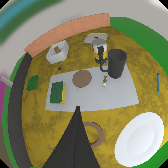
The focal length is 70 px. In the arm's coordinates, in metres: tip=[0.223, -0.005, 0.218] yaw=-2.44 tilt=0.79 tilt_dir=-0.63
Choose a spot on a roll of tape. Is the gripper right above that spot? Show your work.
Roll of tape: at (100, 131)
Spot straight below the gripper: (92, 113)
Offset right in the image ≈ 0.027 m
Offset up in the image ≈ -0.072 m
Image right, in the arm's axes = (cos(yaw), sin(yaw)) = (cos(-2.44), sin(-2.44)) = (-0.764, -0.645)
Image up, in the arm's axes = (-sin(yaw), cos(yaw)) = (0.645, -0.764)
Move = offset right × image right + offset up × image up = 0.027 × (-0.764, -0.645) + (-0.072) × (0.645, -0.764) = (-0.067, 0.038) m
Goal = tip + move = (0.223, -0.005) + (-0.067, 0.038) = (0.156, 0.033) m
Length of the move = √((-0.067)² + 0.038²) = 0.077 m
Lined up (within 0.02 m)? 0.077 ≥ 0.02, so no
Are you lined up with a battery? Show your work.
Battery: at (104, 81)
Spot straight below the gripper: (92, 113)
Offset right in the image ≈ 0.065 m
Offset up in the image ≈ 0.123 m
Image right, in the arm's axes = (cos(yaw), sin(yaw)) = (cos(-2.44), sin(-2.44)) = (-0.764, -0.645)
Image up, in the arm's axes = (-sin(yaw), cos(yaw)) = (0.645, -0.764)
Move = offset right × image right + offset up × image up = 0.065 × (-0.764, -0.645) + 0.123 × (0.645, -0.764) = (0.030, -0.136) m
Goal = tip + move = (0.223, -0.005) + (0.030, -0.136) = (0.253, -0.141) m
Length of the move = √(0.030² + (-0.136)²) = 0.139 m
Lined up (within 0.02 m)? 0.139 ≥ 0.02, so no
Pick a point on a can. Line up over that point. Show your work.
Can: at (99, 50)
Spot straight below the gripper: (92, 113)
Offset right in the image ≈ 0.066 m
Offset up in the image ≈ 0.233 m
Image right, in the arm's axes = (cos(yaw), sin(yaw)) = (cos(-2.44), sin(-2.44)) = (-0.764, -0.645)
Image up, in the arm's axes = (-sin(yaw), cos(yaw)) = (0.645, -0.764)
Move = offset right × image right + offset up × image up = 0.066 × (-0.764, -0.645) + 0.233 × (0.645, -0.764) = (0.100, -0.221) m
Goal = tip + move = (0.223, -0.005) + (0.100, -0.221) = (0.323, -0.226) m
Length of the move = √(0.100² + (-0.221)²) = 0.243 m
Lined up already (within 0.02 m)? 0.243 ≥ 0.02, so no
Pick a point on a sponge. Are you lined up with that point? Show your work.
Sponge: at (58, 93)
Spot straight below the gripper: (92, 113)
Offset right in the image ≈ -0.144 m
Offset up in the image ≈ 0.088 m
Image right, in the arm's axes = (cos(yaw), sin(yaw)) = (cos(-2.44), sin(-2.44)) = (-0.764, -0.645)
Image up, in the arm's axes = (-sin(yaw), cos(yaw)) = (0.645, -0.764)
Move = offset right × image right + offset up × image up = -0.144 × (-0.764, -0.645) + 0.088 × (0.645, -0.764) = (0.167, 0.026) m
Goal = tip + move = (0.223, -0.005) + (0.167, 0.026) = (0.390, 0.021) m
Length of the move = √(0.167² + 0.026²) = 0.169 m
Lined up (within 0.02 m)? 0.169 ≥ 0.02, so no
